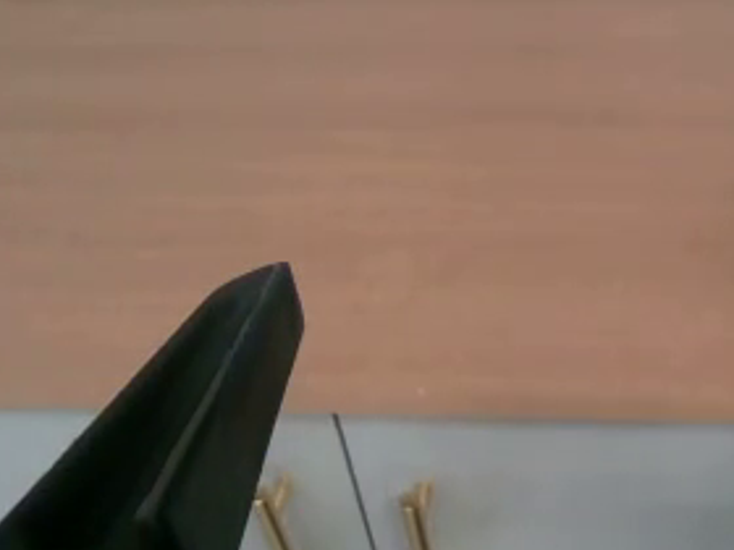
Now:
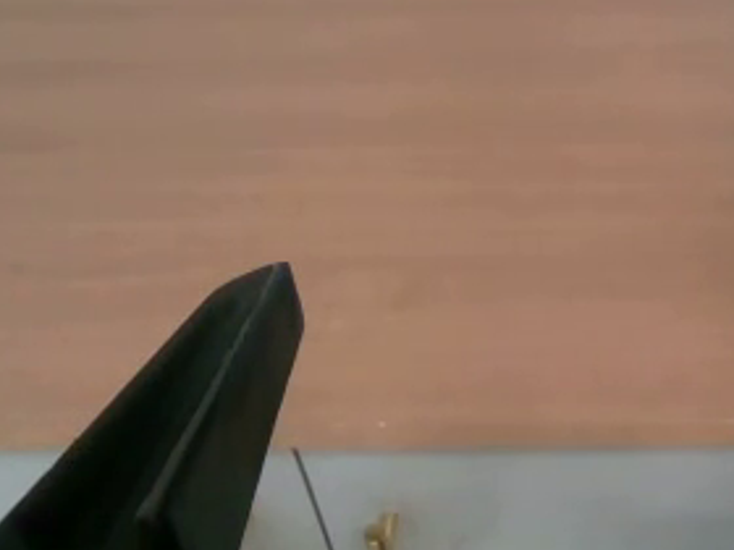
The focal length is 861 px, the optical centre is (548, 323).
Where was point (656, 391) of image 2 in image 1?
[684, 370]
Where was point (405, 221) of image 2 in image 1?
[443, 203]
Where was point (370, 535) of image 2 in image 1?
[405, 502]
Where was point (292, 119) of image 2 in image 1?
[335, 104]
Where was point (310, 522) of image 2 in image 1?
[345, 489]
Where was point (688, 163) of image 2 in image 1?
[720, 154]
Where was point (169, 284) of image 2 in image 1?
[216, 257]
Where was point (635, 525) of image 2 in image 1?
[659, 502]
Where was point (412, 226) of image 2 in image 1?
[450, 208]
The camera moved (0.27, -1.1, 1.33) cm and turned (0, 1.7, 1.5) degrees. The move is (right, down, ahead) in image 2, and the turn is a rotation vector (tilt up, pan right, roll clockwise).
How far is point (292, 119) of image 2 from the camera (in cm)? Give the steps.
Same point in image 1: (335, 104)
Lens distortion: small
With the camera's turn undone = (335, 104) rotated by (0, -1.7, -1.5) degrees = (302, 108)
Disparity in y = 108 − 119 = -11 px
Pixels from centre = 108 − 323 = -215 px
Depth = (focal length × move down − pixels from centre × move ahead) ÷ disparity = (861 × (-1.1) − (-215) × 1.33) ÷ (-11) = (-947.1 − (-285.95)) ÷ (-11) = -661.15 ÷ (-11) = 60.1 cm
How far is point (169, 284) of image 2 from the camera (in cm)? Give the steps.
Same point in image 1: (216, 257)
Lens distortion: small
With the camera's turn undone = (216, 257) rotated by (0, -1.7, -1.5) degrees = (185, 265)
Disparity in y = 265 − 284 = -19 px
Pixels from centre = 265 − 323 = -58 px
Depth = (focal length × move down − pixels from centre × move ahead) ÷ disparity = (861 × (-1.1) − (-58) × 1.33) ÷ (-19) = (-947.1 − (-77.14)) ÷ (-19) = -869.96 ÷ (-19) = 45.8 cm
